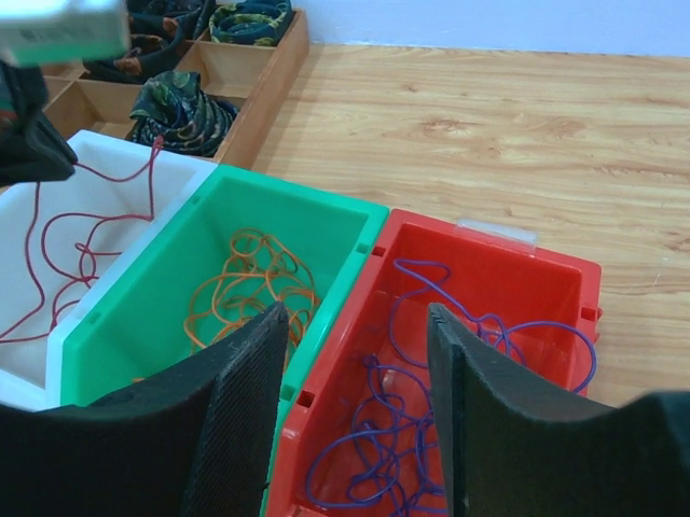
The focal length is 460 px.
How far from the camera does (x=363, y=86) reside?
49.5 cm

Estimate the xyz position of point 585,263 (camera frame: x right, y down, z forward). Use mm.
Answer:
(128, 3, 238)

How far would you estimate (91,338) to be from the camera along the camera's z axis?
0.784 ft

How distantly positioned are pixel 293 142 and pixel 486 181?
184 mm

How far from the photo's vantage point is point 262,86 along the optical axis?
42.8 cm

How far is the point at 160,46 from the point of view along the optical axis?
46.7cm

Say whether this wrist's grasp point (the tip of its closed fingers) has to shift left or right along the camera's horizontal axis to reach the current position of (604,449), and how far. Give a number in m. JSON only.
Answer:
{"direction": "right", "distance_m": 0.018}

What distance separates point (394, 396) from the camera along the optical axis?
27.7 centimetres

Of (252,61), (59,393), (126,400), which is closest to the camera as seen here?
(126,400)

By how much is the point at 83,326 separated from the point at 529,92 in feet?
1.461

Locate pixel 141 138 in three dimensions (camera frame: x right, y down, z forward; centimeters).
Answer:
(-16.2, -9.7, 38.2)

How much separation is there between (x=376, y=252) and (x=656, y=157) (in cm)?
30.4

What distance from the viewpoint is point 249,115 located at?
40.8cm

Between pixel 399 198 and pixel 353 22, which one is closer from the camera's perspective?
pixel 399 198

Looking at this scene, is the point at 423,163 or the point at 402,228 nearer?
the point at 402,228

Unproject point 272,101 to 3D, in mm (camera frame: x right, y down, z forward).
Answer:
(-70, -153, 457)

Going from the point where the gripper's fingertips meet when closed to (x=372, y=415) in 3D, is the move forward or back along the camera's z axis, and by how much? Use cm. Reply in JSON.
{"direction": "forward", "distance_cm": 12.1}

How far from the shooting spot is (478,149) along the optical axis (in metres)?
0.418

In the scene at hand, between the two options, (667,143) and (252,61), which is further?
(252,61)

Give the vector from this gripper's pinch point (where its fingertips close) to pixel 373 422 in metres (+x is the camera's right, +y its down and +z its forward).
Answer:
(0.013, 0.077, 0.119)

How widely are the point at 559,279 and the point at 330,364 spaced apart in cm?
13.1

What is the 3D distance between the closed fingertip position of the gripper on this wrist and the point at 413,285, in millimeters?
151

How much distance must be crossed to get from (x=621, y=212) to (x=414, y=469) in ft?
0.860

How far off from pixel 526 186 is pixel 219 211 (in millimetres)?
250

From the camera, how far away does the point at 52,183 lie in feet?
1.077

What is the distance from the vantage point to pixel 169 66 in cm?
43.7

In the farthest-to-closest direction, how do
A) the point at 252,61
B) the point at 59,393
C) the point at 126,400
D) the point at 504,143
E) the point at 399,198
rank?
the point at 252,61 → the point at 504,143 → the point at 399,198 → the point at 59,393 → the point at 126,400
